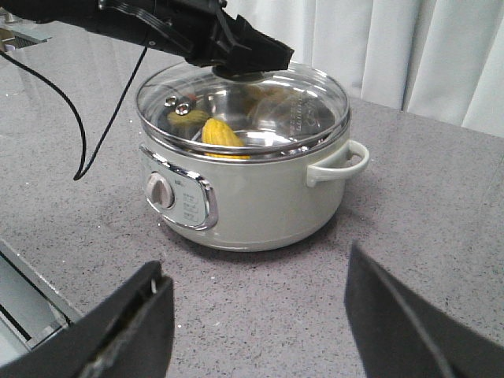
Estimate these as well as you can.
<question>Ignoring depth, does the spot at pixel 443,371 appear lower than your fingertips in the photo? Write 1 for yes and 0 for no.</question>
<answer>1</answer>
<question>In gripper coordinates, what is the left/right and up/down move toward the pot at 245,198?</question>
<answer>left: 0.9 centimetres / down: 7.6 centimetres</answer>
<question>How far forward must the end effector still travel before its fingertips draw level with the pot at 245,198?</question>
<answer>24.3 centimetres</answer>
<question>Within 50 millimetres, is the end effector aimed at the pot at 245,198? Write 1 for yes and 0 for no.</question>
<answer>0</answer>
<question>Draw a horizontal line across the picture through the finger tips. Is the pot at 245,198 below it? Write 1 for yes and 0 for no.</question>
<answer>0</answer>
